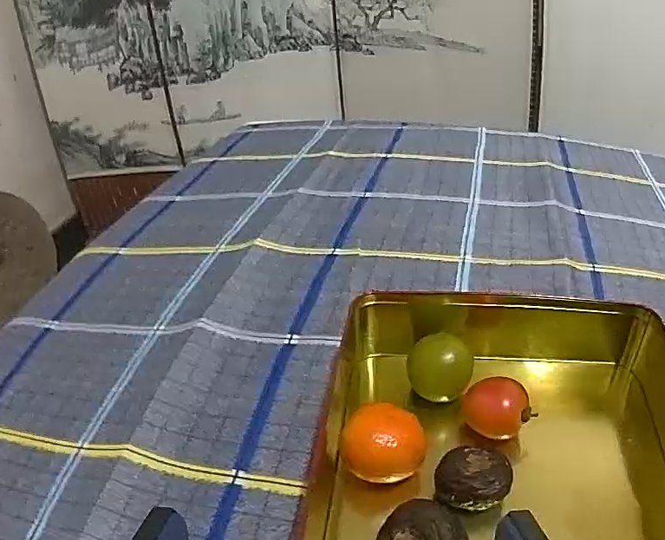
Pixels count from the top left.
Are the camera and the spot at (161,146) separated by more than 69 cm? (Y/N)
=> Y
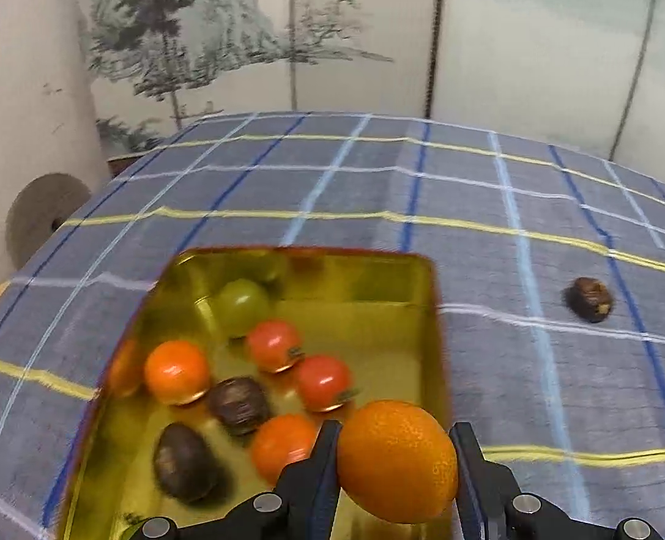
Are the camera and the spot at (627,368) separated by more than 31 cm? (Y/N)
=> N
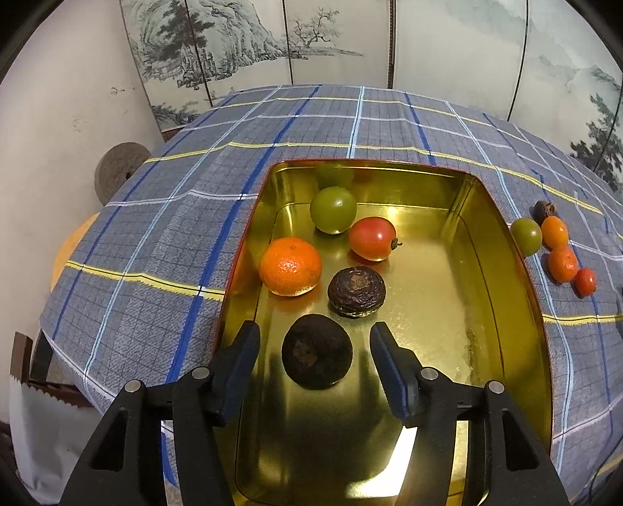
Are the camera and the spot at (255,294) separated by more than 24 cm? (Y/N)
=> N
